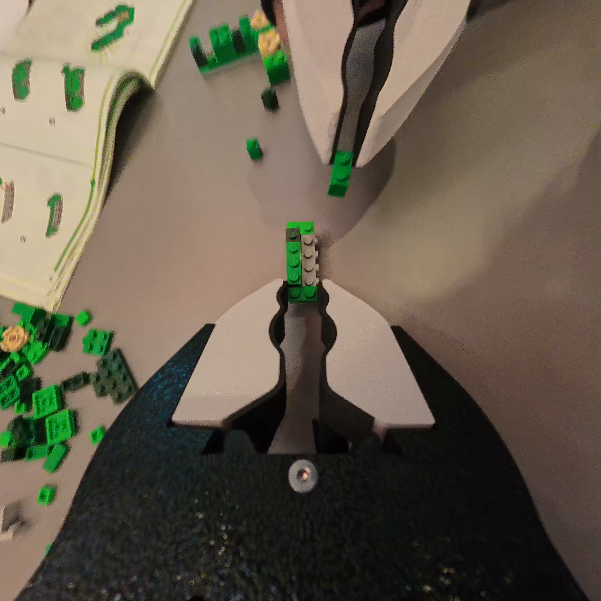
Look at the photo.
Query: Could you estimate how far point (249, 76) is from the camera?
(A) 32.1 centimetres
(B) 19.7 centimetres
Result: (B)
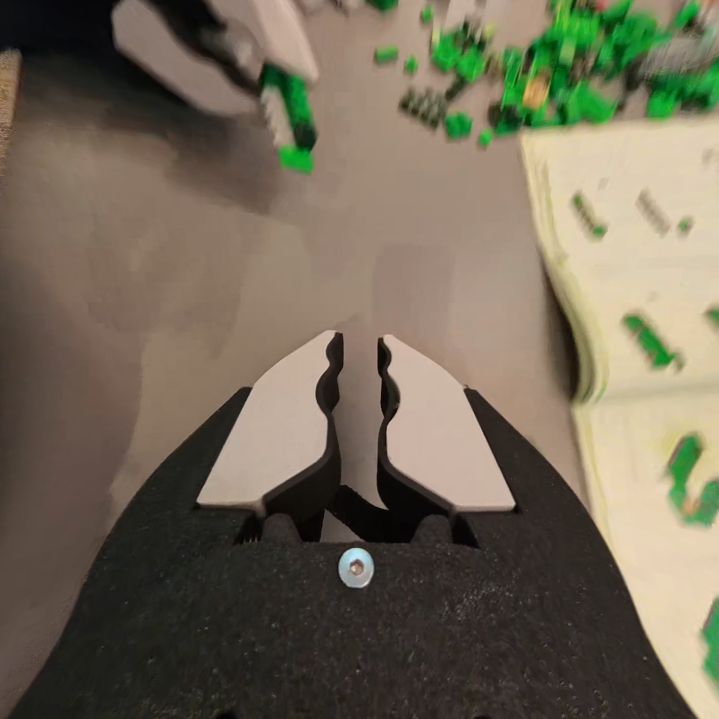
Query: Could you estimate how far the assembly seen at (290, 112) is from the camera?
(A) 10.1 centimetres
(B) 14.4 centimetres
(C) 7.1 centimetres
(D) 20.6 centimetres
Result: (B)
